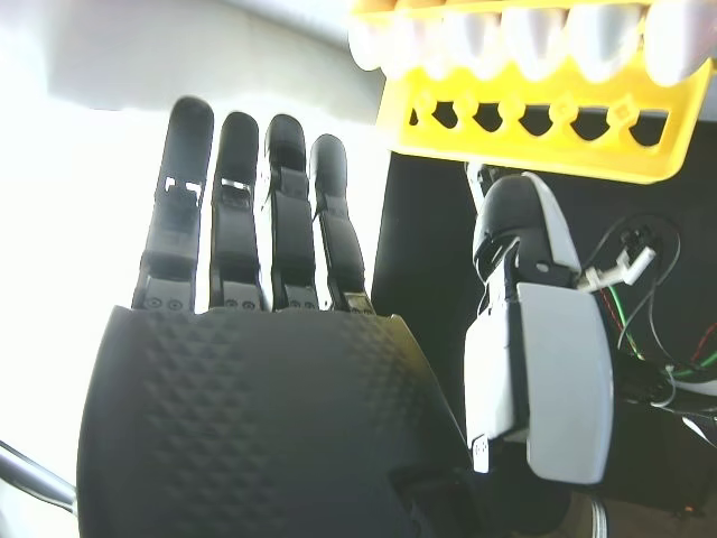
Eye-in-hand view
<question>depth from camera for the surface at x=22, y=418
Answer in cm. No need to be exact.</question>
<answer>32 cm</answer>
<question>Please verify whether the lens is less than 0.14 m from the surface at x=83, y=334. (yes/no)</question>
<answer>No</answer>
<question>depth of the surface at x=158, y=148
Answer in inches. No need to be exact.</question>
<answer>14 in</answer>
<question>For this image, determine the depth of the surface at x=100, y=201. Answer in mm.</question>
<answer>335 mm</answer>
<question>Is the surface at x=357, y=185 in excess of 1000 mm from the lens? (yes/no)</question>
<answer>No</answer>
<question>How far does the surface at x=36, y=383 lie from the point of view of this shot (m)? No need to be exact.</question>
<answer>0.33 m</answer>
